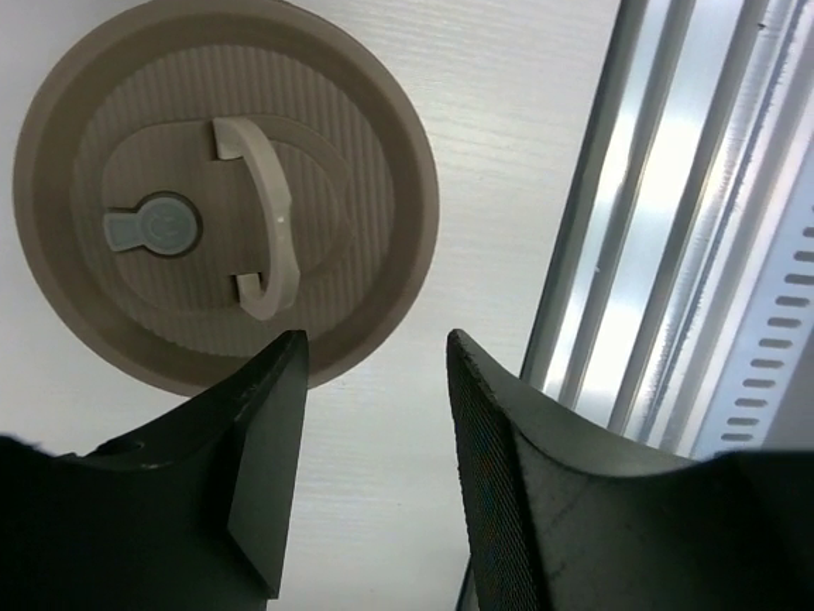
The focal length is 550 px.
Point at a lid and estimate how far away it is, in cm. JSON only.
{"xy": [226, 181], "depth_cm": 14.8}
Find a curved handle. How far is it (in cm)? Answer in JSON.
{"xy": [239, 137], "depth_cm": 14.3}
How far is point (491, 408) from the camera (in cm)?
9.1
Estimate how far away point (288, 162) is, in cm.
14.9
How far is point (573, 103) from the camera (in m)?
0.22
